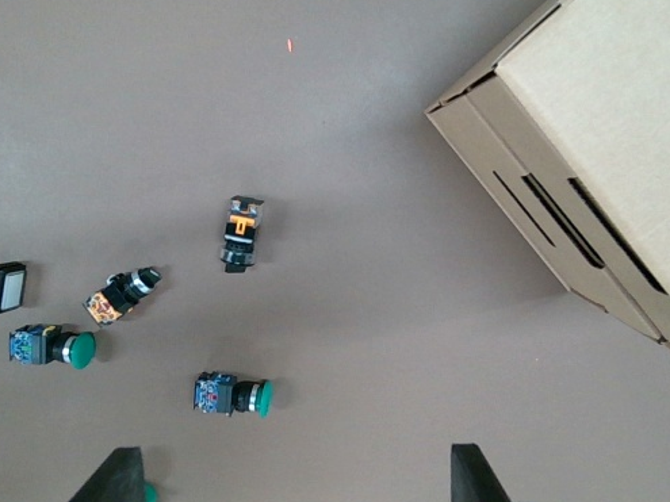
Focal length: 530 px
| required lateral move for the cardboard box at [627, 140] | Right |
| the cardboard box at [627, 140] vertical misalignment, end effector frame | 111 millimeters up |
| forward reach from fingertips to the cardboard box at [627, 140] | 124 millimeters |
